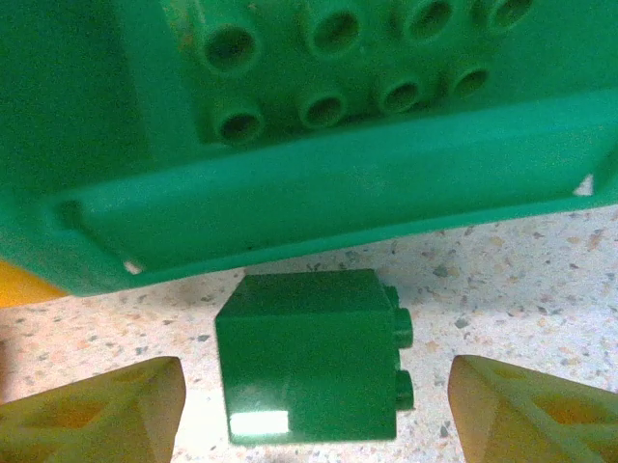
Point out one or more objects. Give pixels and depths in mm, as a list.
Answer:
- green brick (309, 357): 81 mm
- green bin (290, 212): 67 mm

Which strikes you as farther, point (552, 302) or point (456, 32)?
point (552, 302)

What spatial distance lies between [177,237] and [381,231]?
0.04 metres

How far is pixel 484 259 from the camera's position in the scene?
0.11m

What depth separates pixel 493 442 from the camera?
2.87 inches

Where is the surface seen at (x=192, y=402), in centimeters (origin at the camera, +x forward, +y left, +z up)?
(12.0, 3.8, -5.4)

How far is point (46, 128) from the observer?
0.201ft

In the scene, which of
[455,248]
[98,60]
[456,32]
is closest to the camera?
[456,32]

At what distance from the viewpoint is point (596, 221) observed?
0.10m

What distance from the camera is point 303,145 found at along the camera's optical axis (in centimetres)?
5.9

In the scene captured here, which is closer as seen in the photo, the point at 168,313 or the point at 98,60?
the point at 98,60

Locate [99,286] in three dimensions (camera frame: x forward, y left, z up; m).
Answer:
(0.074, 0.041, -0.010)

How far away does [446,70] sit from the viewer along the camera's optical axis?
0.06 metres

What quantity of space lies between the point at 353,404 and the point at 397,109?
0.06m

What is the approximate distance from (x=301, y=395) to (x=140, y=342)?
0.200ft

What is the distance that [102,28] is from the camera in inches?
3.39

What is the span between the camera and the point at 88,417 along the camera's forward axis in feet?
0.23

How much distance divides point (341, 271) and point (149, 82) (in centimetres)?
7.2
